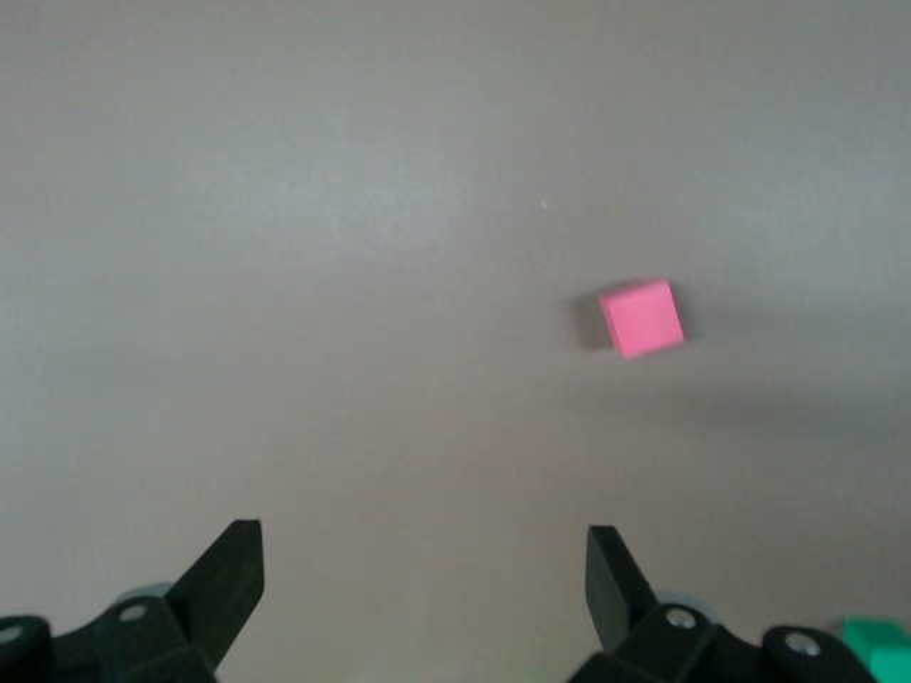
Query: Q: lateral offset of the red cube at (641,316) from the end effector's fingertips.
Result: 18.4 cm to the right
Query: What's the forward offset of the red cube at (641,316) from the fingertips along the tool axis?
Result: Roughly 37.1 cm
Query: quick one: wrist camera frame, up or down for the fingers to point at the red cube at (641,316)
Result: Up
